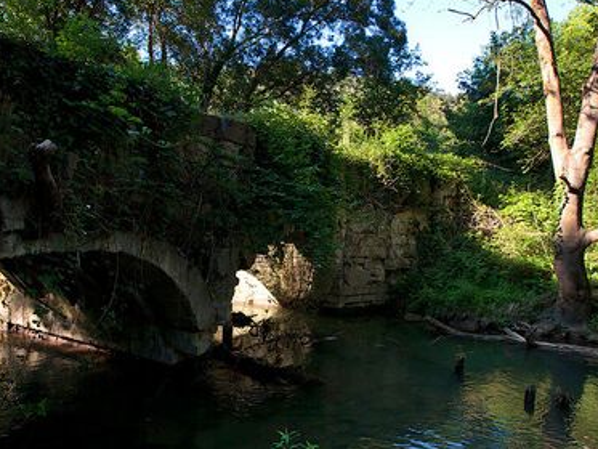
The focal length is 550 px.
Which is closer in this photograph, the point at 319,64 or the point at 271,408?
the point at 271,408

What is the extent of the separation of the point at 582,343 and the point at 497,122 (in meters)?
11.3

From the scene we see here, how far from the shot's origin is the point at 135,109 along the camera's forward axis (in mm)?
5179

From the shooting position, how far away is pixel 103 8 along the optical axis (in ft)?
40.0

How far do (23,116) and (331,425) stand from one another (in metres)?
4.51

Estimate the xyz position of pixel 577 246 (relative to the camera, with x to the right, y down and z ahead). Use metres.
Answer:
(5.24, 0.42, 10.92)

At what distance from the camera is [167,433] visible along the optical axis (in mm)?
5691

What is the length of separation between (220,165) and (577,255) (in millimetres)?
7714

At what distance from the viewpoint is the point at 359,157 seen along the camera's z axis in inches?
534

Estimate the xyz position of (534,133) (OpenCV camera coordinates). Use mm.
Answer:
(6431, -2474, 15894)

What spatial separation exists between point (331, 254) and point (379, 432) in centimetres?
316

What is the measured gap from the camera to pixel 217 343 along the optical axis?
8.33 meters

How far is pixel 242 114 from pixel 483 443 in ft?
16.9

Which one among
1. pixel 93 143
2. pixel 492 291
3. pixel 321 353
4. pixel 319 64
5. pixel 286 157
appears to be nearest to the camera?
pixel 93 143

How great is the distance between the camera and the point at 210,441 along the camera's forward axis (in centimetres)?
551

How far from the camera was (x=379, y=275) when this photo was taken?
14306 mm

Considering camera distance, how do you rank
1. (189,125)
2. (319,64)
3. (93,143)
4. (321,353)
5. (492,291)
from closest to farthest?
(93,143)
(189,125)
(321,353)
(492,291)
(319,64)

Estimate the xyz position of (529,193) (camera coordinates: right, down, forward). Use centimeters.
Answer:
(628, -84, 1578)

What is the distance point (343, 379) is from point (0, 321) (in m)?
6.01

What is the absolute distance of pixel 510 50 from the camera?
40.9ft

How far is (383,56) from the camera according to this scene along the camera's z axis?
58.0 ft

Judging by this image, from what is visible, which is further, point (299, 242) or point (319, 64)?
point (319, 64)

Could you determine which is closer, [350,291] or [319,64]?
[350,291]
